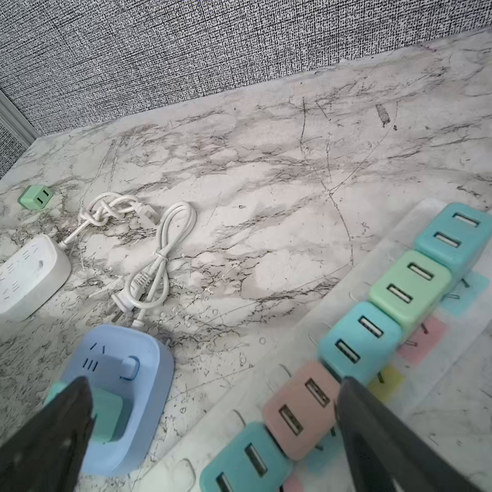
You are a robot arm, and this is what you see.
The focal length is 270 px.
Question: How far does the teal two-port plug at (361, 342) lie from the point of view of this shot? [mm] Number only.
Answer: 147

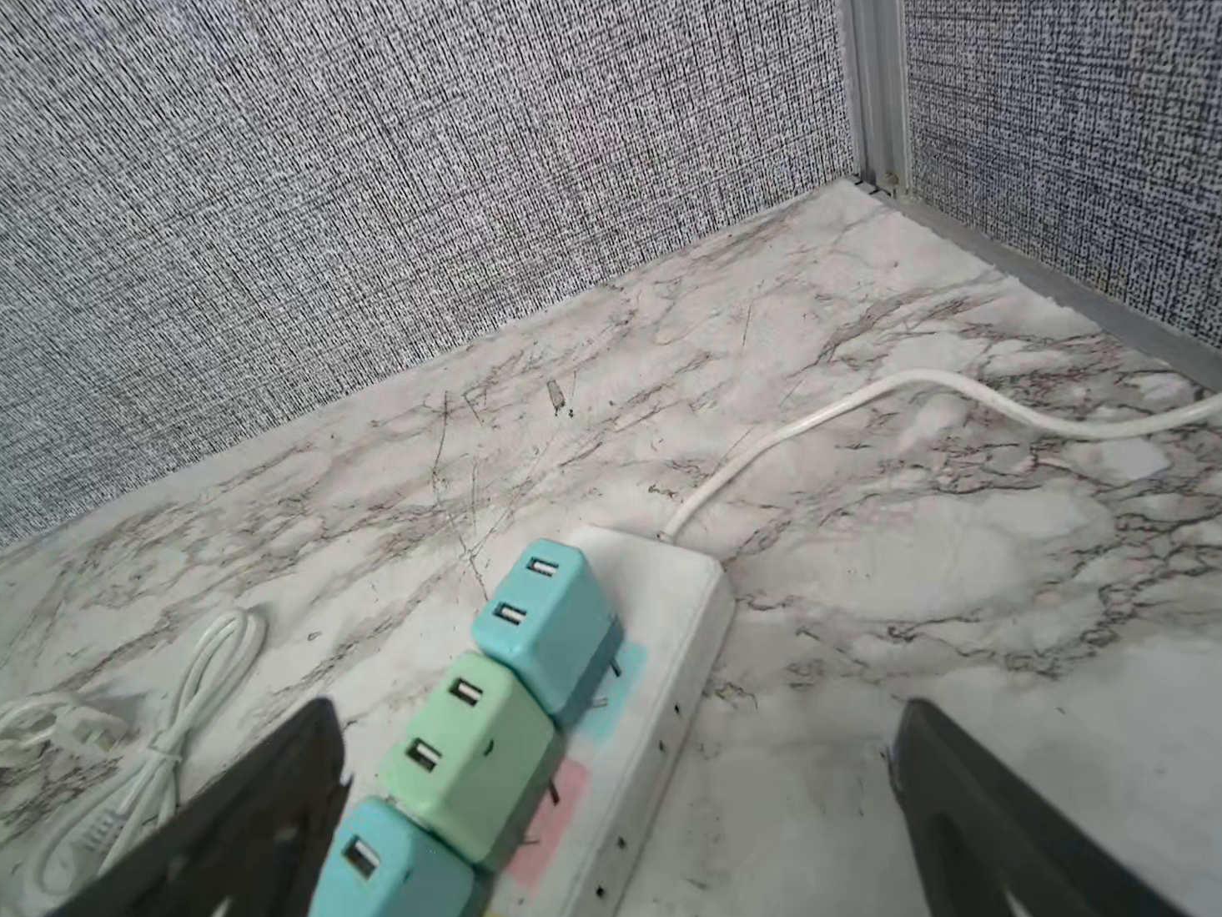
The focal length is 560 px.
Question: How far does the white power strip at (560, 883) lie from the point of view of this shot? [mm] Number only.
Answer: 166

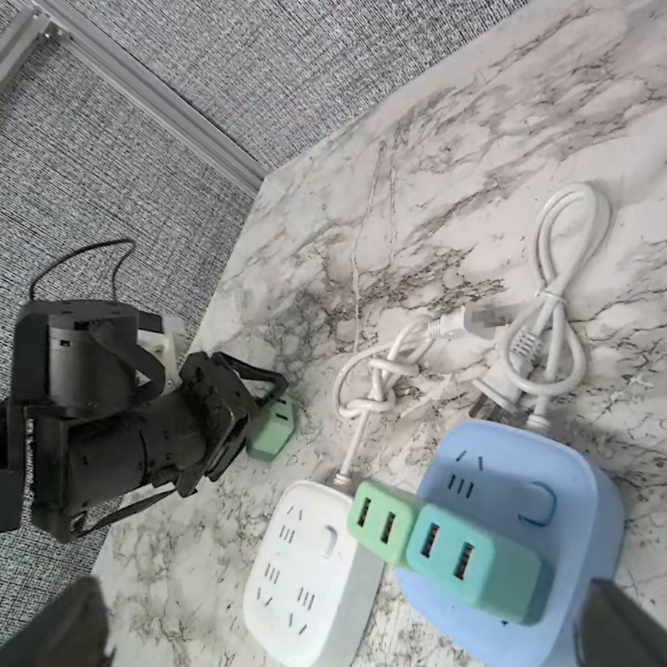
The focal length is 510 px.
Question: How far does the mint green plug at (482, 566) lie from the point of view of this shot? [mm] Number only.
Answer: 194

